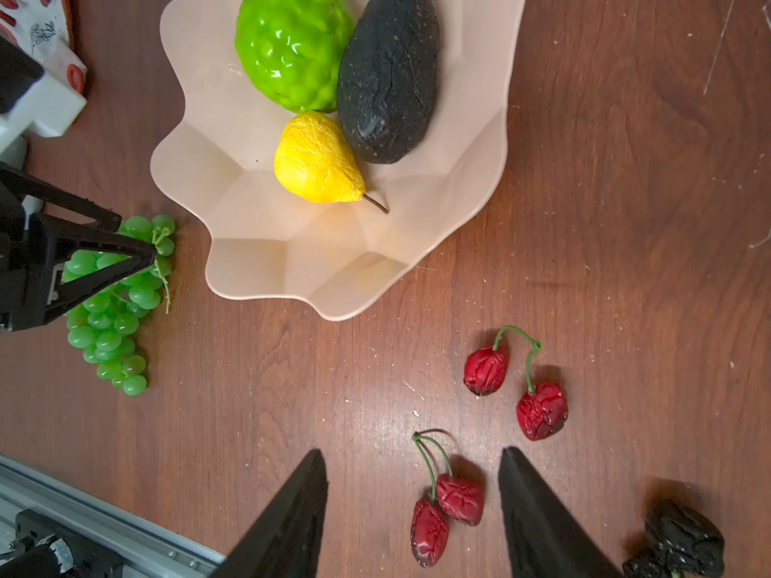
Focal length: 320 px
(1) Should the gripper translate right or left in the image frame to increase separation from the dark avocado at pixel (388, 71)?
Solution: right
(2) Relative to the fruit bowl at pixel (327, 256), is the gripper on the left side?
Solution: no
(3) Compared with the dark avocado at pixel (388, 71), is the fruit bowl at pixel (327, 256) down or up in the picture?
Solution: down
